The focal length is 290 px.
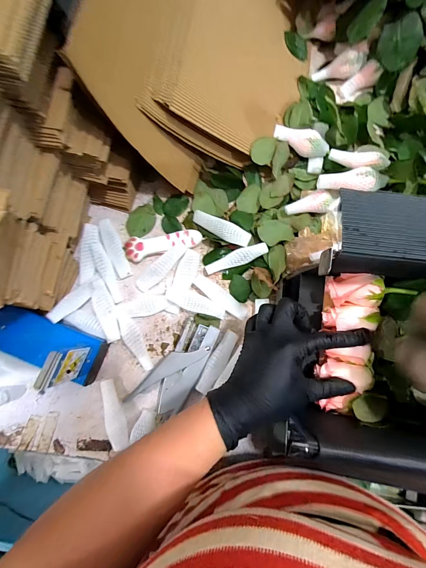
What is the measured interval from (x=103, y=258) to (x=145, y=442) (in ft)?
0.850

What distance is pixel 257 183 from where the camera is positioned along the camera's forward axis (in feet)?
1.441

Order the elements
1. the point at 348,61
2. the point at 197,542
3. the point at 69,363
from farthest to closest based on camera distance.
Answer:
the point at 348,61, the point at 69,363, the point at 197,542

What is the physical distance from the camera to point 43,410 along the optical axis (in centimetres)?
40.0

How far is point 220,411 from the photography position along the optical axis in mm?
255

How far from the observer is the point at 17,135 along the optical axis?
288mm

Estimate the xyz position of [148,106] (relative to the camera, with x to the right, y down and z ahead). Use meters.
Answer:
(-0.076, -0.210, 0.348)

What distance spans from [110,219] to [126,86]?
7.05 inches

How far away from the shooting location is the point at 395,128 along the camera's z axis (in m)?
0.458

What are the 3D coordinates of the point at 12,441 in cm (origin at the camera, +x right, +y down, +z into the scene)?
(-26.9, 21.2, 39.5)

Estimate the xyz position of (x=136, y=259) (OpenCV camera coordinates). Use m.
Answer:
(-0.110, -0.035, 0.423)

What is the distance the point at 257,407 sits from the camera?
0.850ft

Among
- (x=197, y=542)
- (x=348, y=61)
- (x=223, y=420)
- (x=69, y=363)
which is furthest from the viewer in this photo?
(x=348, y=61)

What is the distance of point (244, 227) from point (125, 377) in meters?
0.267

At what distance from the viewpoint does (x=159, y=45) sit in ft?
1.106

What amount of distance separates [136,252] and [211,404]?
0.244 meters

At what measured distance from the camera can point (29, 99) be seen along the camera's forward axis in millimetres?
252

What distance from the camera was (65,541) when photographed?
0.208 metres

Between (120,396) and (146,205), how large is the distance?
27.9cm

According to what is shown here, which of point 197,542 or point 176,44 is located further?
point 176,44

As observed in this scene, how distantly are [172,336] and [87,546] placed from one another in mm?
242

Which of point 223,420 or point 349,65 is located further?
point 349,65

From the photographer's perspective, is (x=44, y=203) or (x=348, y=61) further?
(x=348, y=61)
